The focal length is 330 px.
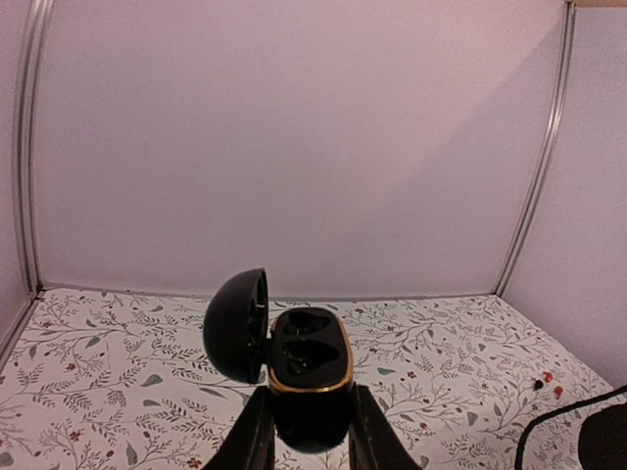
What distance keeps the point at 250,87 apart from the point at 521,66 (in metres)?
0.67

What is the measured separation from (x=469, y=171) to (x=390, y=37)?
359mm

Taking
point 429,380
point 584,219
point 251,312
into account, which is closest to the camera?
point 251,312

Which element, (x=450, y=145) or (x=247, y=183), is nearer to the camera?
(x=247, y=183)

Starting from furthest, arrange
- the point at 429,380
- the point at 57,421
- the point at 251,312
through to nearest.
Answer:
1. the point at 429,380
2. the point at 57,421
3. the point at 251,312

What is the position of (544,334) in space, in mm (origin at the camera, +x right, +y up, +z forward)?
(598, -266, 685)

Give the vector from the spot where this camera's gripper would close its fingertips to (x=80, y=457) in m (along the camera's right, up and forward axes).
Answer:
(-0.239, -0.184, 0.140)

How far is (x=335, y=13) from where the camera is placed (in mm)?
499

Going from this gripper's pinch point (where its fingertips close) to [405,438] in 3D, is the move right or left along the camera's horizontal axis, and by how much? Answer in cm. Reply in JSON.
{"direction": "right", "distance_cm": 12.3}

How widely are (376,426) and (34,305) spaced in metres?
0.61

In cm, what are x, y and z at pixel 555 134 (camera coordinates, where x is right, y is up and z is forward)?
(69.9, 27.4, 75.0)

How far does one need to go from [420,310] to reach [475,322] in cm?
14.3

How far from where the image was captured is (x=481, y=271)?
33.85 inches

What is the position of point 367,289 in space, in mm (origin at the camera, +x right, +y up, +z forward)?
(128, -132, 737)

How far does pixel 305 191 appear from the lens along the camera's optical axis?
23.85 inches

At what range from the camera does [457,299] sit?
0.80m

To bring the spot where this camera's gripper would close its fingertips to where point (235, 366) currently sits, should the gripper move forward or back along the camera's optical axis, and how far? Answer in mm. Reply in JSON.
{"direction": "back", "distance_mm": 19}

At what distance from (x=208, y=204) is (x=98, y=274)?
0.25 metres

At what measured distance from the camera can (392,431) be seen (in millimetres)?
65

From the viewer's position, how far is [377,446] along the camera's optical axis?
6.0 cm

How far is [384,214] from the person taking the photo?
67.8cm

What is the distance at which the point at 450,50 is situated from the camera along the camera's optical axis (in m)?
0.59

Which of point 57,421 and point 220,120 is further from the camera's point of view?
point 220,120

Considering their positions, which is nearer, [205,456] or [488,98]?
[205,456]

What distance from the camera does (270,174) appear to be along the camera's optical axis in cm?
57.4

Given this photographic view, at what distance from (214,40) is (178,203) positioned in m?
0.28

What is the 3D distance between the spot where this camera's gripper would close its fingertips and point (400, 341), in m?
0.54
